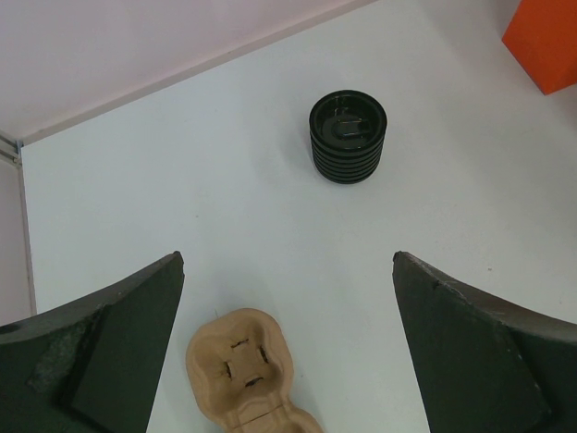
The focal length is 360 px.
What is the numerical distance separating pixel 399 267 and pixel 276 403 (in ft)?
0.94

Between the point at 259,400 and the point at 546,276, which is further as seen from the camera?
the point at 546,276

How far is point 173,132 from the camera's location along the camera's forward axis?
0.56m

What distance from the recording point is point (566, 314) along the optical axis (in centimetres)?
39.9

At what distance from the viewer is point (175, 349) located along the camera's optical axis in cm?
45.2

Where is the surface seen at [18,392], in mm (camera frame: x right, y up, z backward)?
(-46, -30, -61)

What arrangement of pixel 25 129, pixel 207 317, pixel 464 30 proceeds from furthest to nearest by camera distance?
pixel 25 129
pixel 464 30
pixel 207 317

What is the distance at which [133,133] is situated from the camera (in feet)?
1.88

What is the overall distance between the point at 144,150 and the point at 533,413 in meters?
0.58

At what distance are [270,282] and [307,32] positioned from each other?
0.41 m

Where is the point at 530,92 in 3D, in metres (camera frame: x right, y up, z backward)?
(0.334, 0.171, -0.493)

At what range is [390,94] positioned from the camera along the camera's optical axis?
52.6cm

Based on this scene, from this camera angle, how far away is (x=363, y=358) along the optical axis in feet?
1.36

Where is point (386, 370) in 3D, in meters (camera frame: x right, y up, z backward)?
(0.112, -0.175, -0.408)

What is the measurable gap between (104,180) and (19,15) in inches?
8.98

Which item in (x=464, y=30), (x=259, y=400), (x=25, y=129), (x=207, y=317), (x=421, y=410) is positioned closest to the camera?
(x=259, y=400)

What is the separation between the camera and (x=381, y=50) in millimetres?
555

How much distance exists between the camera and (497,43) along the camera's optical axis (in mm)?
527

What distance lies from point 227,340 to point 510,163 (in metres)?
0.42

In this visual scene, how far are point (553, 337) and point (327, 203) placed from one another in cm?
42.4

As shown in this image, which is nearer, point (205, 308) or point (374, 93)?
point (205, 308)

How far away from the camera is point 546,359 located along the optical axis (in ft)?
0.20

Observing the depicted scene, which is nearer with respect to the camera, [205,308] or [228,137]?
[205,308]
